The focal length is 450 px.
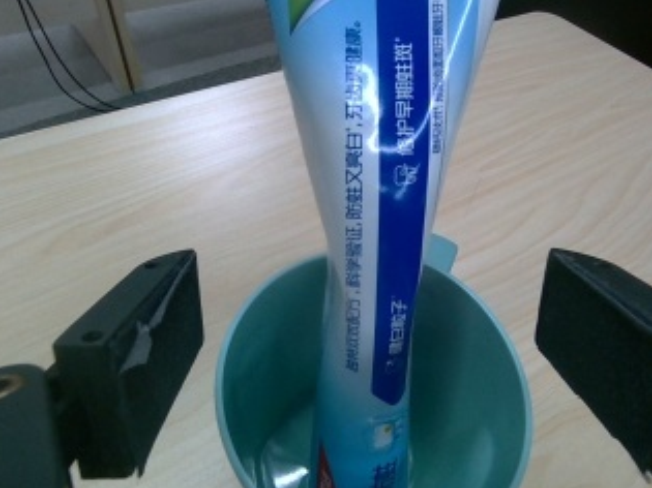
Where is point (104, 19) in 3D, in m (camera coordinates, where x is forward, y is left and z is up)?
(1.257, 0.623, 0.632)

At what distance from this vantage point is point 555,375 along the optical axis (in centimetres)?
23.8

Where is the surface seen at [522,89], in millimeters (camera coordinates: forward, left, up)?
(416, -183, 143)

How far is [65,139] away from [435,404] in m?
0.298

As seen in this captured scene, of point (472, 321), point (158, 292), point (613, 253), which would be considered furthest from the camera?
point (613, 253)

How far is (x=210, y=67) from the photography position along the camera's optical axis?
1.577 m

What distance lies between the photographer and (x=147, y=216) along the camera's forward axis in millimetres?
279

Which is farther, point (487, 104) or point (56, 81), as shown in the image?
point (56, 81)

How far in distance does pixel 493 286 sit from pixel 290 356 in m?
0.148

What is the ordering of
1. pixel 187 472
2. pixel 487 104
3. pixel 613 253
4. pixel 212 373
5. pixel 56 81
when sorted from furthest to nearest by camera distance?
pixel 56 81
pixel 487 104
pixel 613 253
pixel 212 373
pixel 187 472

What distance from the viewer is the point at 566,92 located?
420mm

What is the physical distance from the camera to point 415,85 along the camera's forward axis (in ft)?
0.291

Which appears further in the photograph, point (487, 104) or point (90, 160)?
point (487, 104)

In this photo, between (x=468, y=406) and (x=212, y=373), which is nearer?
(x=468, y=406)

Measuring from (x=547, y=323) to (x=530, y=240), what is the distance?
222 millimetres

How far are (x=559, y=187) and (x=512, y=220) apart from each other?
6.0 cm

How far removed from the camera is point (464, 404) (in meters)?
0.154

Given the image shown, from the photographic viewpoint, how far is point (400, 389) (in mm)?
116

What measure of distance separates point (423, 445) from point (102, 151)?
0.275 metres

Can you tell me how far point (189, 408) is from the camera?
20.9 cm

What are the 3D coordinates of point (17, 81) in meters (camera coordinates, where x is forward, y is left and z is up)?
(1.399, 0.967, 0.510)

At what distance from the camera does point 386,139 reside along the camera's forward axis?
0.091m

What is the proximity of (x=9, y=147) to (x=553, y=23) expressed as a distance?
21.70 inches
